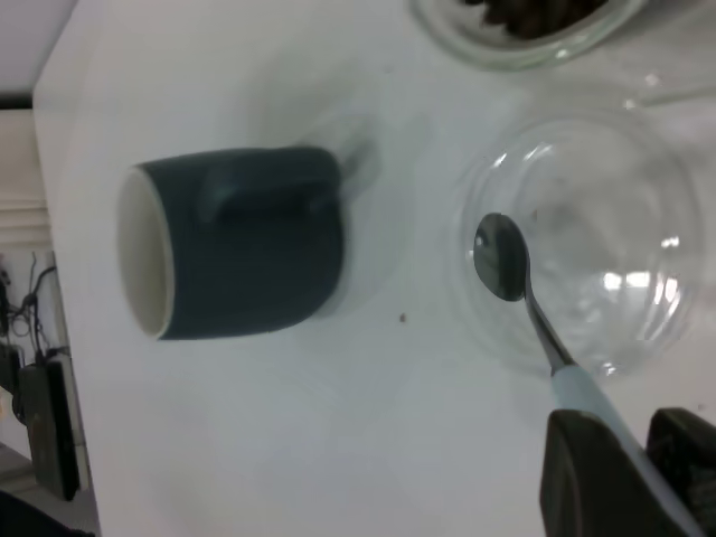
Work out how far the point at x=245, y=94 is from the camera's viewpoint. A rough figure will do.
The depth is 39 centimeters.
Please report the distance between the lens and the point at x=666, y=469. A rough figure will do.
That's 12 centimeters.
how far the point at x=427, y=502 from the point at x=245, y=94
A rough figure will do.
About 24 centimeters.
